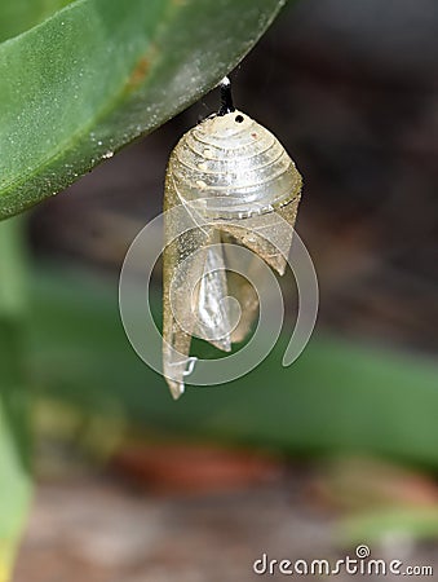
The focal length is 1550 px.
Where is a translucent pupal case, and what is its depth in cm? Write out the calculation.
Position in the image: (220, 212)
Endpoints: (178, 396), (248, 117)
Size in pixels = sqrt((248 - 178)**2 + (396 - 117)**2) = 288 px
Actual size ~ 2.6 cm
Depth = focal length * actual size / size in pixels = 1550 * 2.6 / 288 = 14.0 cm
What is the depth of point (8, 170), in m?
0.124
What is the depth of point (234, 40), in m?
0.110
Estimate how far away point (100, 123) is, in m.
0.115
